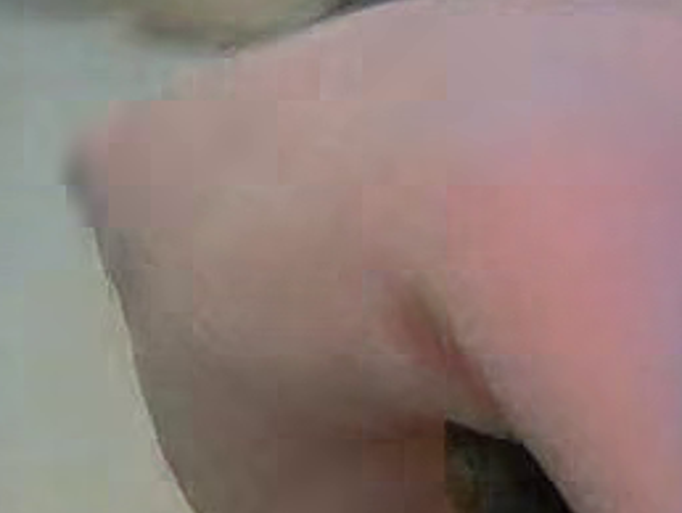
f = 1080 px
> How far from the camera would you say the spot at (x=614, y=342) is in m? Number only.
0.067
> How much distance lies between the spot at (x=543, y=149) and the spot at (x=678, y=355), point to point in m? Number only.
0.021
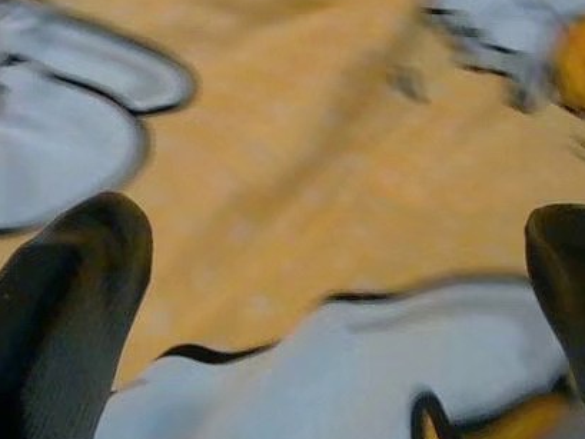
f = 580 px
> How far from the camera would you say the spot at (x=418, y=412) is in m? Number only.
0.223
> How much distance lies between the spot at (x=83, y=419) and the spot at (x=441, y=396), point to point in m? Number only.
0.175
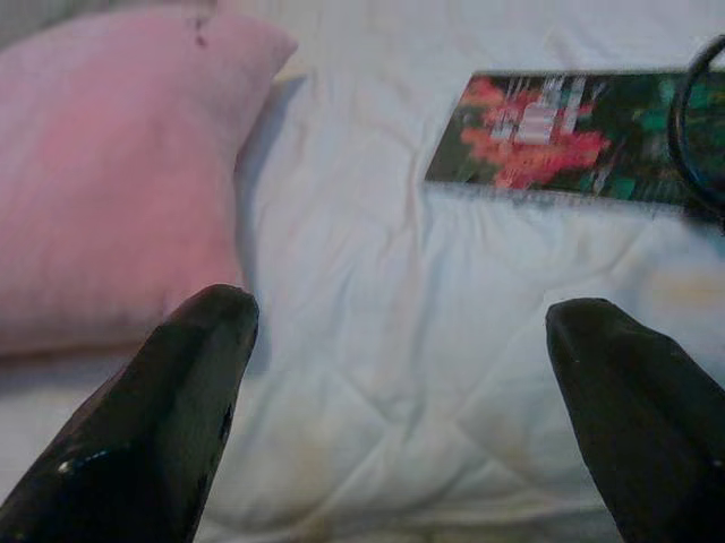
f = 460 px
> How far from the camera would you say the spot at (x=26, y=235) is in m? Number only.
0.252
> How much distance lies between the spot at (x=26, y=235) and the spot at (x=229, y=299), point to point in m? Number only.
0.224
